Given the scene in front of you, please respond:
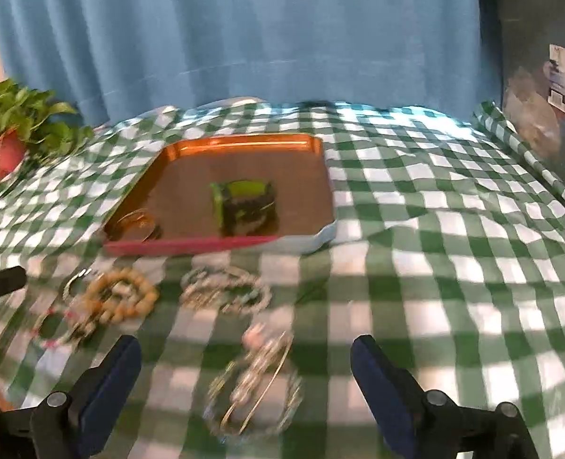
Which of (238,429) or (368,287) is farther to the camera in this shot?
(368,287)

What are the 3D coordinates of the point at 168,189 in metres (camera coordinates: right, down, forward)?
(-0.151, -0.056, 0.366)

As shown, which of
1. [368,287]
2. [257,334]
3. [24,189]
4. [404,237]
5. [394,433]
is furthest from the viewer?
[24,189]

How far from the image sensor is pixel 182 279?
23.4 cm

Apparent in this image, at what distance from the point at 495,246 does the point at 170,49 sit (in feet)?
2.22

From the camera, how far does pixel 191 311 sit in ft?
0.69

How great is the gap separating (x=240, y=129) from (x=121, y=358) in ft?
1.62

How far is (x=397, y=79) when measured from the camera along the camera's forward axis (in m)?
0.48

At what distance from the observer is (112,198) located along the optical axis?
35.0 cm

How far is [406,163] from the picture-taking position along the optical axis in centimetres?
36.9

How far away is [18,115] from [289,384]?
2.508 ft

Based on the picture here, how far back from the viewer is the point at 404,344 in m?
0.17

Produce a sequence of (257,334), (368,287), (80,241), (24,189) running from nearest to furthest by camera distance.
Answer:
(257,334), (368,287), (80,241), (24,189)

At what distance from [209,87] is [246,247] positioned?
50.0 centimetres

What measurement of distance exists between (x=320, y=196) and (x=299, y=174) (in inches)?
2.38

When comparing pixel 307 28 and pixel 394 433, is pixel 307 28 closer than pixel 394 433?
No

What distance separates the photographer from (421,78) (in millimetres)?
469

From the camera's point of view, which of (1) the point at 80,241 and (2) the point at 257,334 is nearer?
(2) the point at 257,334

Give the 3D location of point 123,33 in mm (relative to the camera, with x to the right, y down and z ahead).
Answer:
(-348, -481, 494)

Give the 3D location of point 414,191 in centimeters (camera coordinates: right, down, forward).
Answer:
(15.9, -4.8, 32.4)

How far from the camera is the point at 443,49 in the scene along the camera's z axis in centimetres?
42.3

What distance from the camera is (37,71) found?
1.639ft

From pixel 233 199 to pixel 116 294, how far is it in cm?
14.1
